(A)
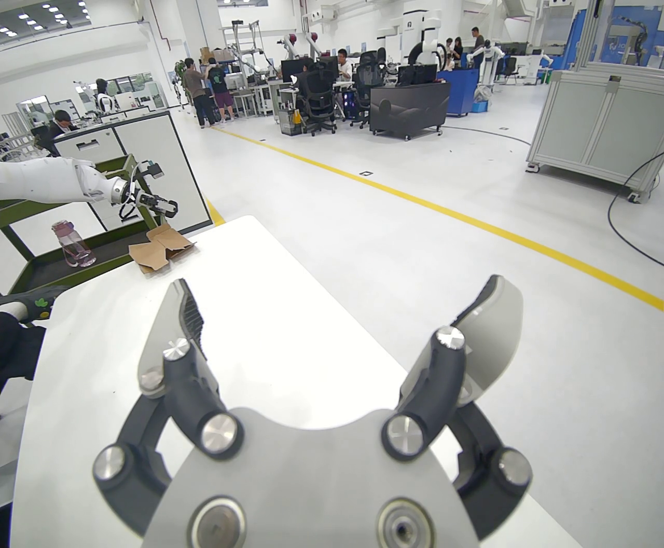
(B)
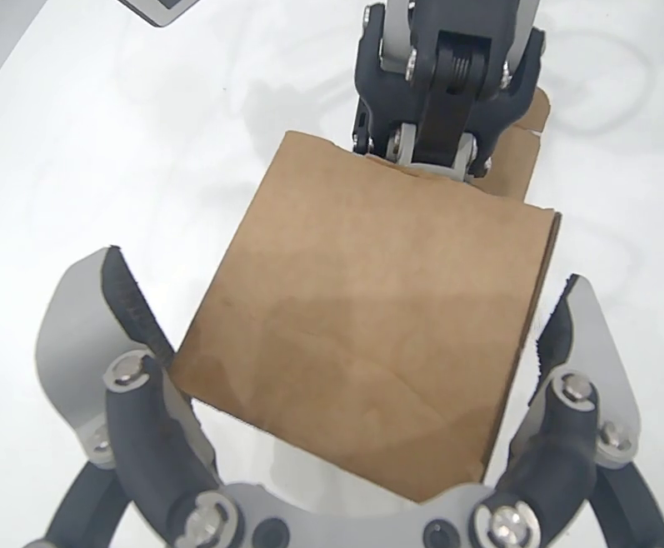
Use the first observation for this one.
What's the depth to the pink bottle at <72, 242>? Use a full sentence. Measured from the camera, the pink bottle at <72, 242> is 0.840 meters away.
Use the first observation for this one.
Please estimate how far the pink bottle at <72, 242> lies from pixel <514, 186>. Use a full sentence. Measured point to point, the pink bottle at <72, 242> and pixel <514, 186> are 3.104 meters apart.
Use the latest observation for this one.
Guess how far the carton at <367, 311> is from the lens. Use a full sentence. The estimated depth of the carton at <367, 311> from the camera is 0.100 meters.
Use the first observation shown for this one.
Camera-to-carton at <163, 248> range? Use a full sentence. The carton at <163, 248> sits 0.674 meters from the camera.
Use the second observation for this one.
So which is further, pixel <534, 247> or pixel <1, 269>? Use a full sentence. Checking pixel <534, 247> against pixel <1, 269>, the farther from the camera turns out to be pixel <1, 269>.
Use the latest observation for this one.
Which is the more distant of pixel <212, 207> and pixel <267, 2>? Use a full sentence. Measured from the camera, the farther of pixel <212, 207> and pixel <267, 2> is pixel <267, 2>.
